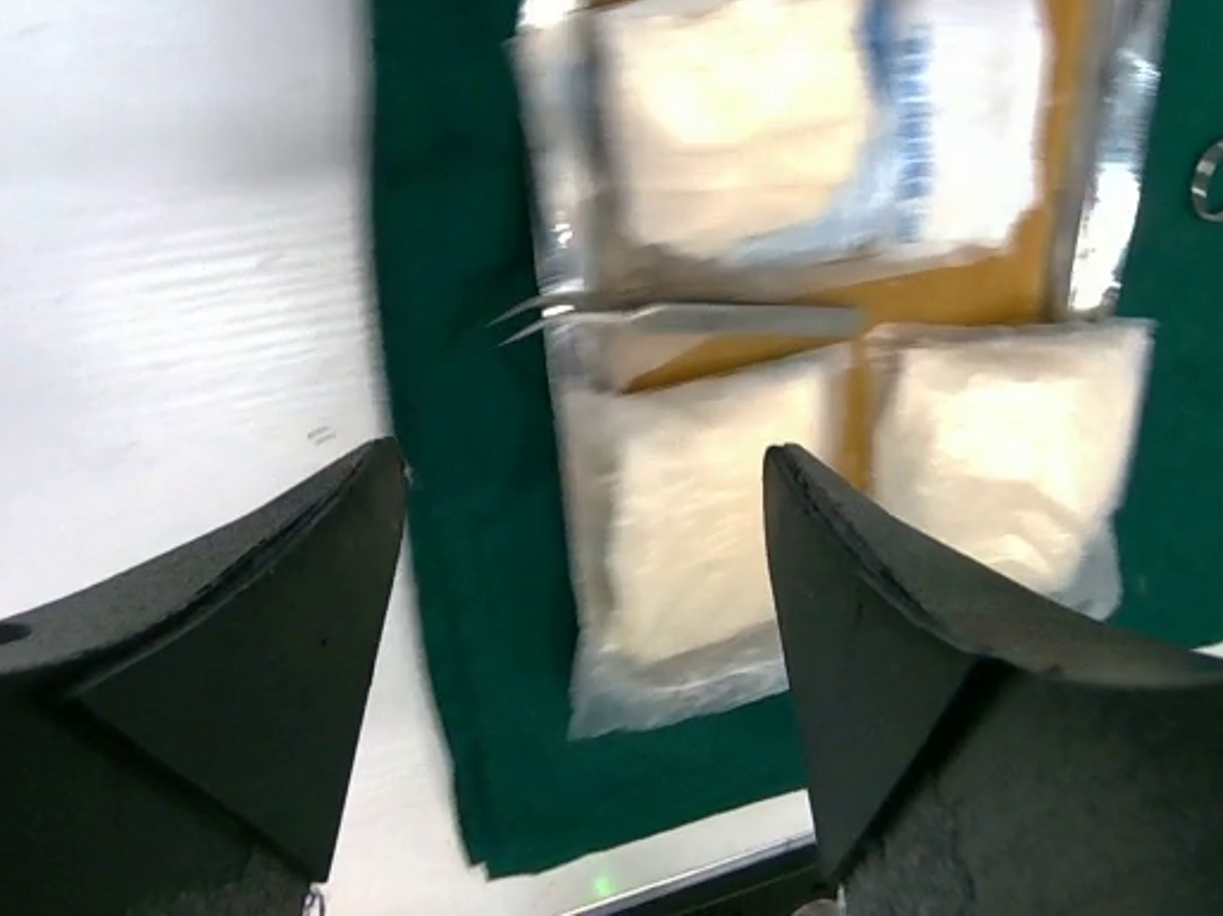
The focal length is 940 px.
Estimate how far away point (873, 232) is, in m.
0.27
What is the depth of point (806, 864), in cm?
40.1
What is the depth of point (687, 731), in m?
0.34
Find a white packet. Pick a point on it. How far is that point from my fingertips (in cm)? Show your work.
Where the fingertips would meet: pixel (585, 462), depth ≈ 14.9 cm
White packet: pixel (1007, 425), depth ≈ 29.7 cm
Ahead = object depth - fingertip depth = 29.7 - 14.9 = 14.8 cm
Right of the fingertips ≈ 12.9 cm
Down from the fingertips ≈ 0.6 cm
Total distance = √(ahead² + right² + down²) = √(14.8² + 12.9² + 0.6²) = 19.6 cm
